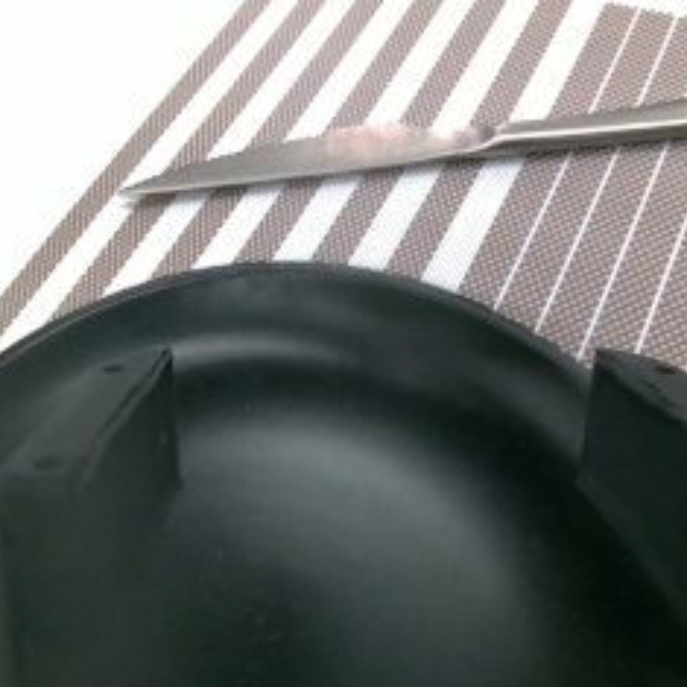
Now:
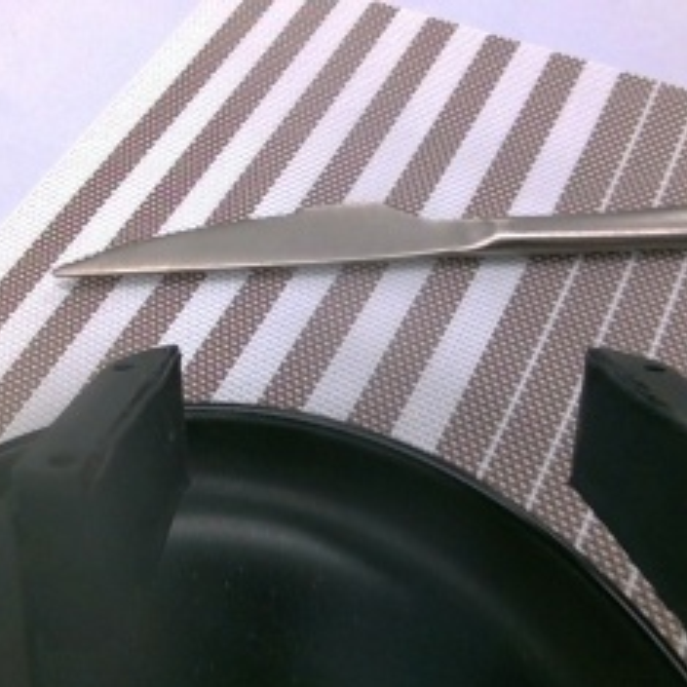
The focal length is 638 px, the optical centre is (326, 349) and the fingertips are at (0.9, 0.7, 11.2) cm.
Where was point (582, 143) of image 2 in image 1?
[572, 62]
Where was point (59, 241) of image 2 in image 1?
[123, 170]
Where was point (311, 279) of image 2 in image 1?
[337, 186]
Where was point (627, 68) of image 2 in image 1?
out of view
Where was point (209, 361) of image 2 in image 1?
[251, 255]
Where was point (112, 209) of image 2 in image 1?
[166, 142]
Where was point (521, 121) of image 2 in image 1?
[518, 48]
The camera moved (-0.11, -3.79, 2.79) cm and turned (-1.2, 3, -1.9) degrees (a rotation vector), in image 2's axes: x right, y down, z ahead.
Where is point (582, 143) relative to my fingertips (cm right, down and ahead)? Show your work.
Match in image 1: (572, 62)
Lens distortion: small
Corrected for the turn = (572, 62) rotated by (1.2, -3, 1.9) degrees = (546, 59)
Shift in y = 59 - 143 = -84 px
Pixels from centre = 59 - 349 = -290 px
Depth = (focal length × move down - pixels from centre × move ahead) / shift = (638 × (-3.79) - (-290) × 2.79) / (-84) = (-2418.02 - (-809.1)) / (-84) = -1608.92 / (-84) = 19.2 cm
Right of the camera = (x - centre x) × depth / focal length = (582 - 326) × 19.2 / 638 = 7.7 cm
Down from the camera = (y - centre y) × depth / focal length = (143 - 349) × 19.2 / 638 = -6.2 cm
Offset = (right, down, depth) - fingertips = (7.7, -6.2, 19.2) - (0.9, 0.7, 11.2) = (6.8, -6.9, 8.0) cm
Would closing now pinch that exact spot? no
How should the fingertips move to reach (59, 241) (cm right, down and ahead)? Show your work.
Match in image 1: (123, 170)
Lens distortion: small
Corrected for the turn = (123, 170) rotated by (1.2, -3, 1.9) degrees = (91, 145)
Shift in y = 145 - 241 = -96 px
Pixels from centre = 145 - 349 = -204 px
Depth = (focal length × move down - pixels from centre × move ahead) / shift = (638 × (-3.79) - (-204) × 2.79) / (-96) = (-2418.02 - (-569.16)) / (-96) = -1848.86 / (-96) = 19.3 cm
Right of the camera = (x - centre x) × depth / focal length = (59 - 326) × 19.3 / 638 = -8.1 cm
Down from the camera = (y - centre y) × depth / focal length = (241 - 349) × 19.3 / 638 = -3.3 cm
Offset = (right, down, depth) - fingertips = (-8.1, -3.3, 19.3) - (0.9, 0.7, 11.2) = (-9.0, -4.0, 8.1) cm
Would closing now pinch that exact spot? no
